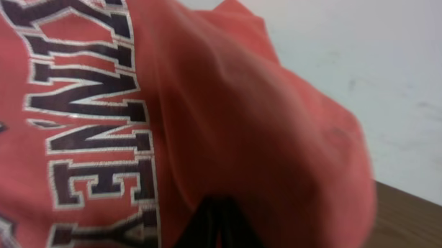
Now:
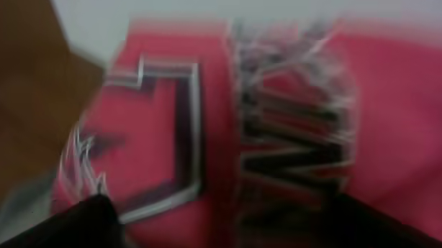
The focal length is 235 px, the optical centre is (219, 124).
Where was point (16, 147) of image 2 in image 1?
out of view
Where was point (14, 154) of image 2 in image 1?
out of view
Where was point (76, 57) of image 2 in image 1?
out of view
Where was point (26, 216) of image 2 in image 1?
out of view
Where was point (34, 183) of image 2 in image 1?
out of view
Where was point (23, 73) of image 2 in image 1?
out of view
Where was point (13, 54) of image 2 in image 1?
out of view
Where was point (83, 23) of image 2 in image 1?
out of view
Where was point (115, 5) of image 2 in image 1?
out of view
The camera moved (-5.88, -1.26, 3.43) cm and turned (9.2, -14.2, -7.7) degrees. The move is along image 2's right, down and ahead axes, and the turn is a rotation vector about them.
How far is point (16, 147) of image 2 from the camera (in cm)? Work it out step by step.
Match in image 1: out of view, so can't triangulate
Estimated depth ≈ 25.0 cm
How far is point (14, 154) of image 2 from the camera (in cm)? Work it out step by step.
Match in image 1: out of view, so can't triangulate
Estimated depth ≈ 24.5 cm
